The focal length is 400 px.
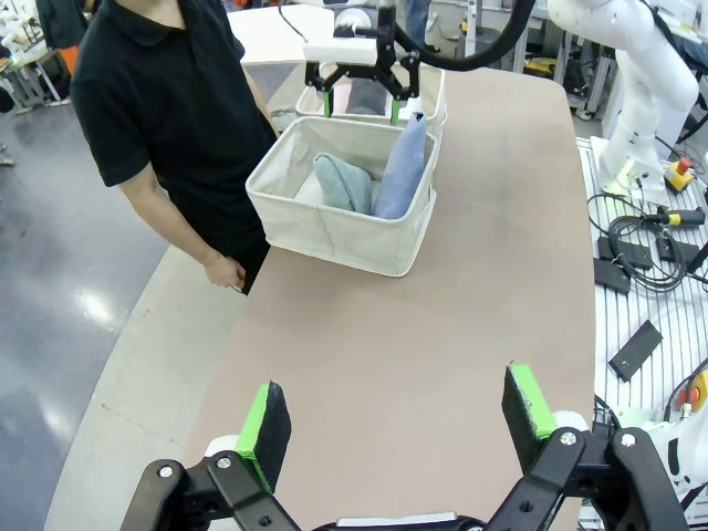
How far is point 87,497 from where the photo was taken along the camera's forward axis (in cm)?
124.2

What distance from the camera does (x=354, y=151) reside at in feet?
2.513

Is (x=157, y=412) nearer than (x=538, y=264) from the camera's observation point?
No

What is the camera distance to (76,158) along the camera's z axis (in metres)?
2.685

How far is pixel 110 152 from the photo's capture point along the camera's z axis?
612 mm

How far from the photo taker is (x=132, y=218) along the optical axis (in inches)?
84.98

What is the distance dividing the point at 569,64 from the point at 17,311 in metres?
3.859

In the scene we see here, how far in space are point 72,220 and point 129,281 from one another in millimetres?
907

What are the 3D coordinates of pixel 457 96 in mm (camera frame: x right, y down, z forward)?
(274, -449, 952)

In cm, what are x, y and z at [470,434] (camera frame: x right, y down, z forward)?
(16.9, 23.4, 52.2)

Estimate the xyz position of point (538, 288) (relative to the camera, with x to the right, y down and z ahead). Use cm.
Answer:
(31.8, 3.1, 63.5)

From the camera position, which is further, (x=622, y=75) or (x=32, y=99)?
(x=32, y=99)

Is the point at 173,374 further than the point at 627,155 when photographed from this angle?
Yes

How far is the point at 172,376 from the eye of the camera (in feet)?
5.058

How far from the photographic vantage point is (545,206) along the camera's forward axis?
729 mm

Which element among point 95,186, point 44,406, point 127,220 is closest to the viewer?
point 44,406

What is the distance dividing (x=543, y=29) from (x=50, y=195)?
12.768ft

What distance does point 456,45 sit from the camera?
2951 mm

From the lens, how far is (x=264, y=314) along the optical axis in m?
0.663

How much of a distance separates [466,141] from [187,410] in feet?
4.561

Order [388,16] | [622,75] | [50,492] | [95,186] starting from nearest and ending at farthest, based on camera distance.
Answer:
1. [388,16]
2. [622,75]
3. [50,492]
4. [95,186]

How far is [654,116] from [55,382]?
101.93 inches

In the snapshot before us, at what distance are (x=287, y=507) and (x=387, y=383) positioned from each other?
23.6 centimetres
